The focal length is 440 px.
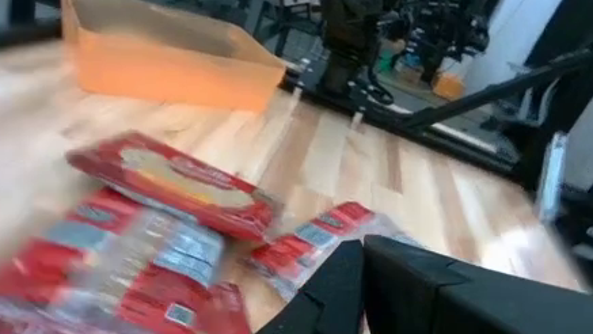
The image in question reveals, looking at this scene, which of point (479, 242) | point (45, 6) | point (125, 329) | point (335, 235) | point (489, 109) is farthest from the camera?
point (489, 109)

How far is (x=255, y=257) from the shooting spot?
0.347 meters

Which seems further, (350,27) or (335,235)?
(350,27)

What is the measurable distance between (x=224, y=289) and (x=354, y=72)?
1.670 ft

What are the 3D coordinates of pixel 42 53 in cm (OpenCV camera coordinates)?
(-29.4, -13.1, 52.8)

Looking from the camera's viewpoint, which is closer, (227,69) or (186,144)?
(186,144)

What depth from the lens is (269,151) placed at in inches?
20.81

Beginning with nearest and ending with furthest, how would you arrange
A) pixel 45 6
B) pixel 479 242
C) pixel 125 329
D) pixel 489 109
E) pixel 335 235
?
1. pixel 125 329
2. pixel 335 235
3. pixel 479 242
4. pixel 45 6
5. pixel 489 109

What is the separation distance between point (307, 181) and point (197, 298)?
0.801 ft

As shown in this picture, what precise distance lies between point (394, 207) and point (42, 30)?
0.481 m

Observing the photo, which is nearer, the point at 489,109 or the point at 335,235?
the point at 335,235

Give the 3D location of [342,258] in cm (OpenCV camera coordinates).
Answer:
(0.9, 1.9, 8.8)

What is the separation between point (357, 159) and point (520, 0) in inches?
142.33

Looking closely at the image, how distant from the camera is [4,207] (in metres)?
0.304

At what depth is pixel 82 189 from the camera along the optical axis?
348mm

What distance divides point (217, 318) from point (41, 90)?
0.324 m

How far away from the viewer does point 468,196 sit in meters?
0.631

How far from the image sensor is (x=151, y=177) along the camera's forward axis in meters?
0.360

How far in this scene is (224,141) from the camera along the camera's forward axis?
19.99 inches

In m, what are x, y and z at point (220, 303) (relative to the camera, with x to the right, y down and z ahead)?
(-0.049, 0.089, 0.287)

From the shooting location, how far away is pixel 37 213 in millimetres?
310

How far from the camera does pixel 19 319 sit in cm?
21.8

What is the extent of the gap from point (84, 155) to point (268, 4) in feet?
5.756
